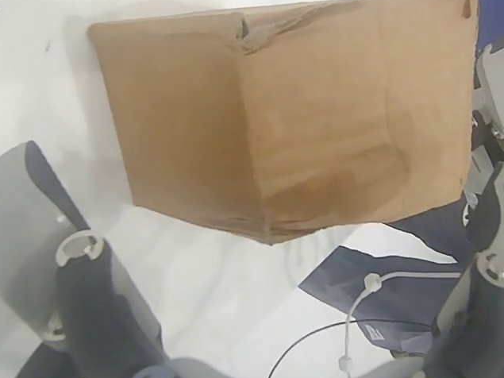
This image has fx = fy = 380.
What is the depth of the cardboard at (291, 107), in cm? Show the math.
Real size ~ 7.1 cm
Endpoints: (282, 6), (304, 233)
Size in pixels = sqrt((304 - 282)**2 + (233 - 6)**2) = 228 px
Distance = focal length * real size / size in pixels = 380 * 7.1 / 228 = 11.8 cm
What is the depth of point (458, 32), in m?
0.13
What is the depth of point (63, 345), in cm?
7.5
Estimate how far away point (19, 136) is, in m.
0.13
